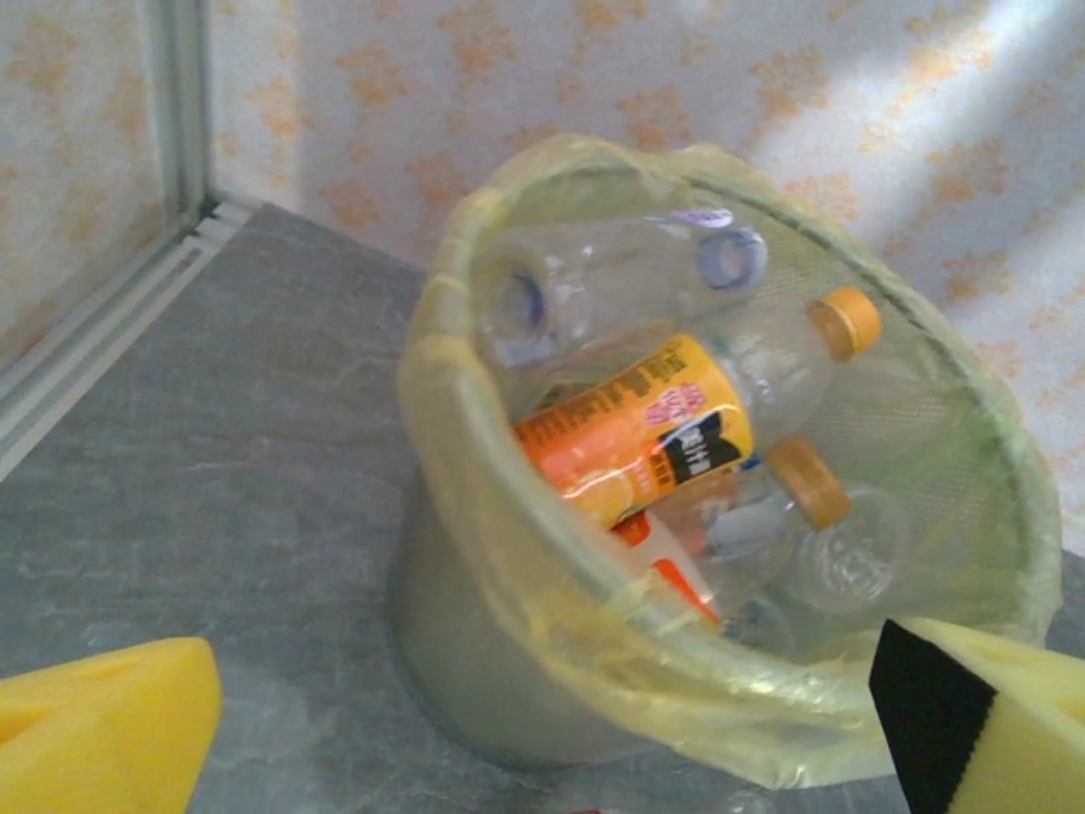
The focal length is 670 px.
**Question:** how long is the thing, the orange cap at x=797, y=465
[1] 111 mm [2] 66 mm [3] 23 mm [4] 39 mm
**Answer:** 4

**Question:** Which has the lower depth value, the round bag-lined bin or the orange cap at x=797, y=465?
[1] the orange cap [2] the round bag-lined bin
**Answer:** 2

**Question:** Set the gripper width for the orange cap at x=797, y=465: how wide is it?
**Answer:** 18 mm

